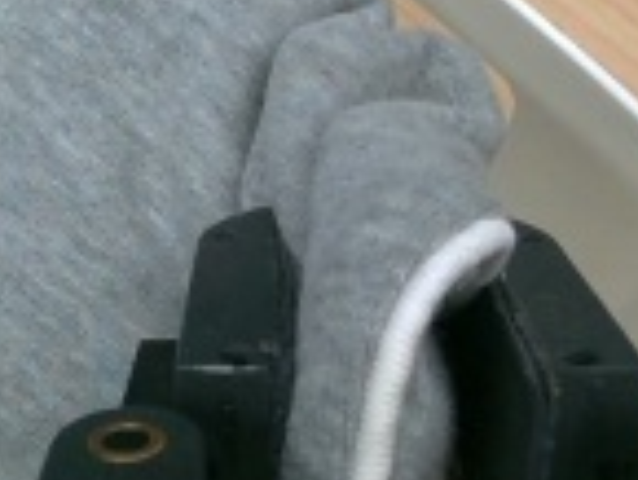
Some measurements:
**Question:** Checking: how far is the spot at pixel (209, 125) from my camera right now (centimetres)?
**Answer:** Around 10.7 centimetres.

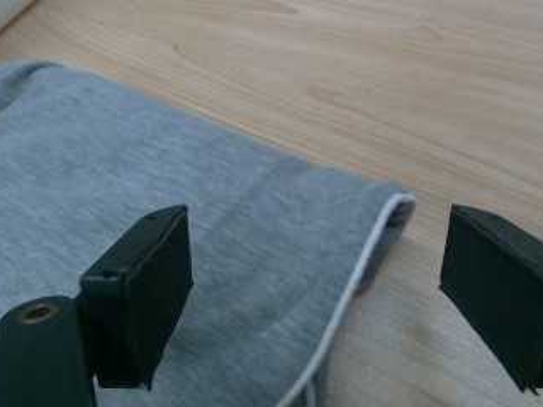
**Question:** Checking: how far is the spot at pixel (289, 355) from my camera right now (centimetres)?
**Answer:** Around 8.5 centimetres.

